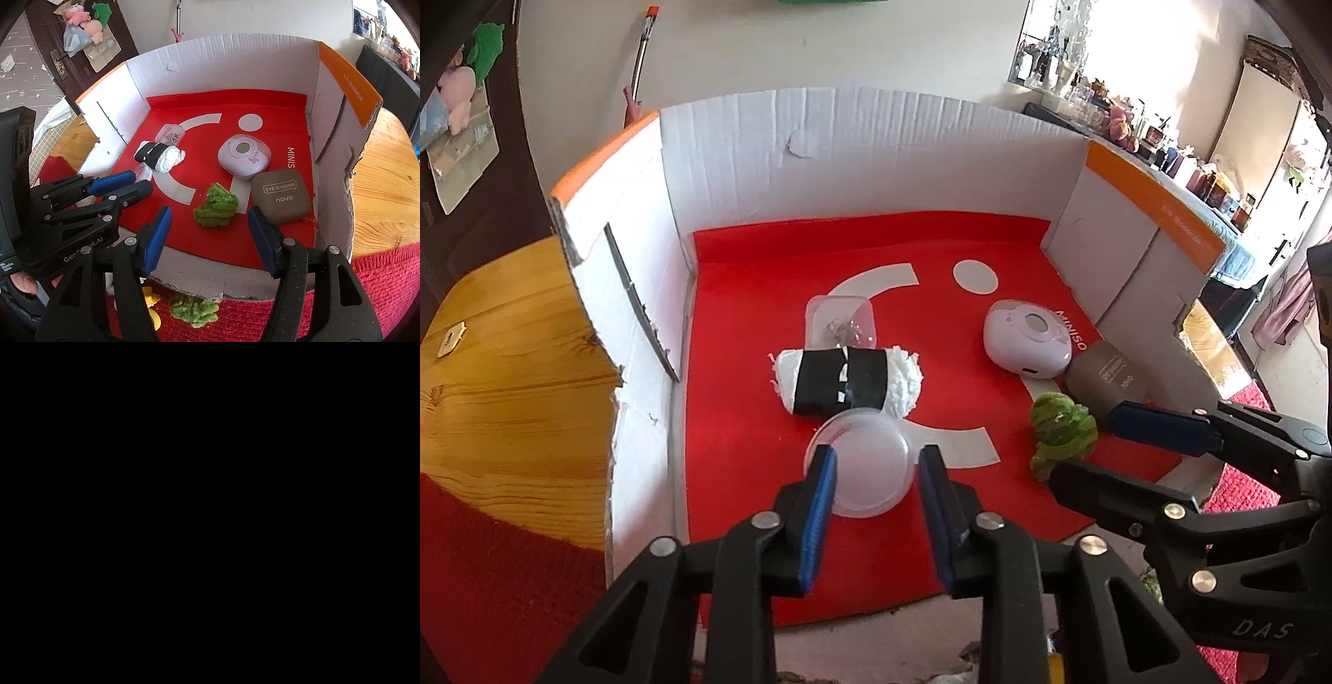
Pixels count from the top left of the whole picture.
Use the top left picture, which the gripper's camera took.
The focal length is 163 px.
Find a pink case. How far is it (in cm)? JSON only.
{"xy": [244, 155], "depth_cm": 14.8}
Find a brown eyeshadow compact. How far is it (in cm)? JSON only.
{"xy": [282, 197], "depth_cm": 11.9}
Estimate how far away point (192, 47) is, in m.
0.167
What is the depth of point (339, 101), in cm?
9.0
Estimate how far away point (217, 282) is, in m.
0.086
